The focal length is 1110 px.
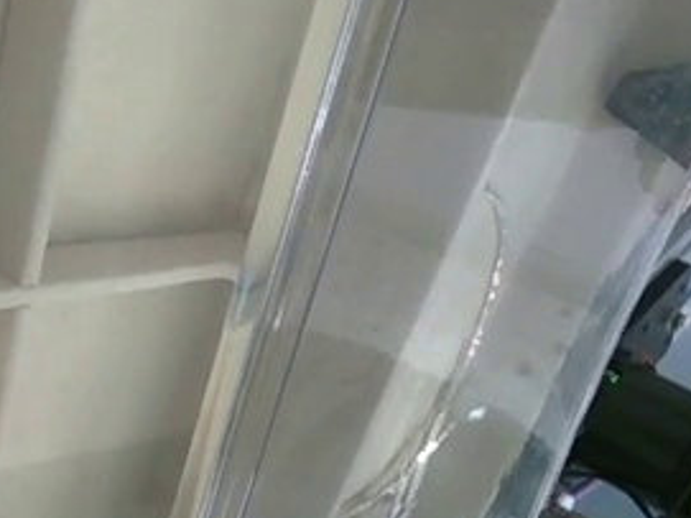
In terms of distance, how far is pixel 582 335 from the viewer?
0.48 m

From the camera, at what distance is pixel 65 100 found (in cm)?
20.7

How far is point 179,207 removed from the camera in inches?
10.22

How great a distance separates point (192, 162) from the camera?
0.26 m

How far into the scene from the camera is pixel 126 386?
0.27 meters

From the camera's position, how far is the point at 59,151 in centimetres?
21.3

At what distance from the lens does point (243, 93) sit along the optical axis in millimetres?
262
